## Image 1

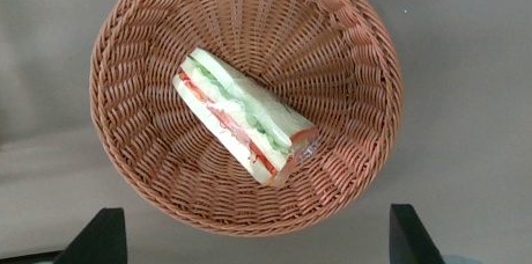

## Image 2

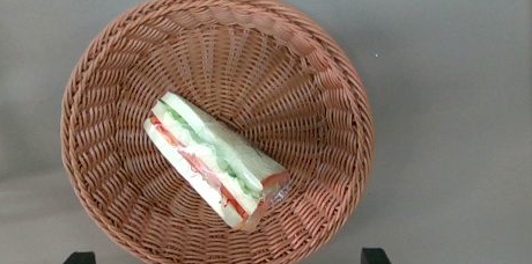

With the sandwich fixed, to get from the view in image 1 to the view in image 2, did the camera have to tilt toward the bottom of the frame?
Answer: no
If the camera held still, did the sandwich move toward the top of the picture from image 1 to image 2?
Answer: no
